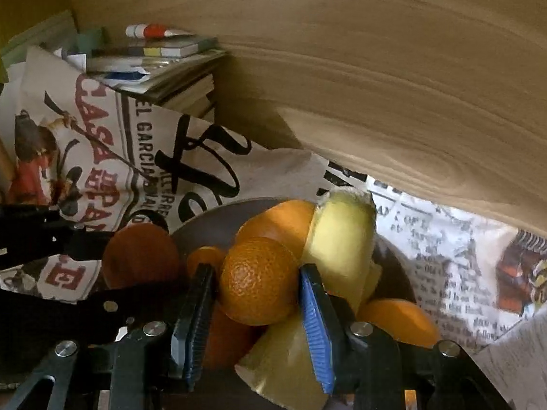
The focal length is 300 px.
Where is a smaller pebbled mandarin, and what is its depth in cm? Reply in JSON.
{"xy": [258, 282], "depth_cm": 10.7}
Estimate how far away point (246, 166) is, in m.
0.275
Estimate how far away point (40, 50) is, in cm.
22.0
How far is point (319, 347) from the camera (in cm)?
8.0
